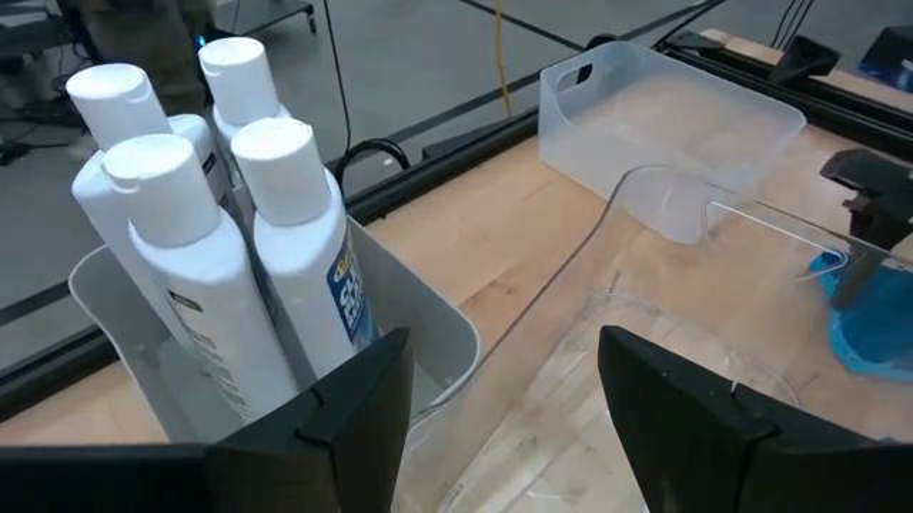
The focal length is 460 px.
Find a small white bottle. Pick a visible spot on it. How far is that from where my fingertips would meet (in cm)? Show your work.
Where the fingertips would meet: at (503, 341), depth ~ 11.0 cm
Small white bottle: at (186, 234), depth ~ 15.4 cm
Ahead = object depth - fingertip depth = 15.4 - 11.0 = 4.4 cm
Right of the fingertips ~ -10.2 cm
Down from the fingertips ~ -2.8 cm
Distance = sqrt(ahead**2 + right**2 + down**2) = sqrt(4.4**2 + (-10.2)**2 + (-2.8)**2) = 11.5 cm
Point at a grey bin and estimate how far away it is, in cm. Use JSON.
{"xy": [194, 415], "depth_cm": 27.1}
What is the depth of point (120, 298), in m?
0.258
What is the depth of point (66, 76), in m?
2.075
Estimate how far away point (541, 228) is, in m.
0.395
